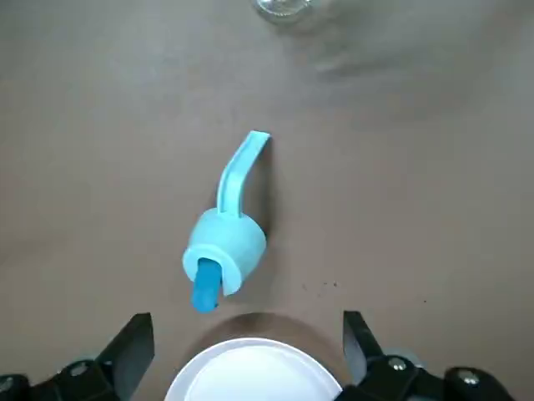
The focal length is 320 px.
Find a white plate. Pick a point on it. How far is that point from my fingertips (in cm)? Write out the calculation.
Where the fingertips would meet: pixel (250, 315), depth ~ 15.6 cm
White plate: pixel (239, 369), depth ~ 30.6 cm
Ahead = object depth - fingertip depth = 30.6 - 15.6 = 15.0 cm
Right of the fingertips ~ -1.8 cm
Down from the fingertips ~ 10.5 cm
Total distance = sqrt(ahead**2 + right**2 + down**2) = sqrt(15.0**2 + (-1.8)**2 + 10.5**2) = 18.4 cm
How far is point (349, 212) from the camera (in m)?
0.308
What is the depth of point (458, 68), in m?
0.304
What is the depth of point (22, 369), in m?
0.345
